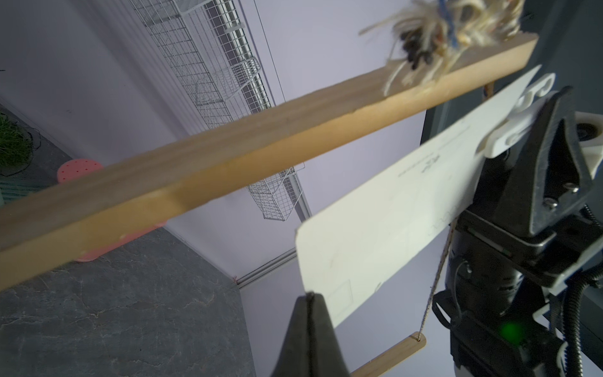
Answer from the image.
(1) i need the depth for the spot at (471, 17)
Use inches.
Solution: 2.5 in
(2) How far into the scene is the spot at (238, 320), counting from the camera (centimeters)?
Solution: 77.1 cm
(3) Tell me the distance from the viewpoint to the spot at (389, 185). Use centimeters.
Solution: 10.1 cm
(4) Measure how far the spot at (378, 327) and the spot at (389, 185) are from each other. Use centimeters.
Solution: 83.6 cm
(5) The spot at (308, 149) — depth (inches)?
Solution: 3.0 in
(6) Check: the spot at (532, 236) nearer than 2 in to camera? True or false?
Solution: false
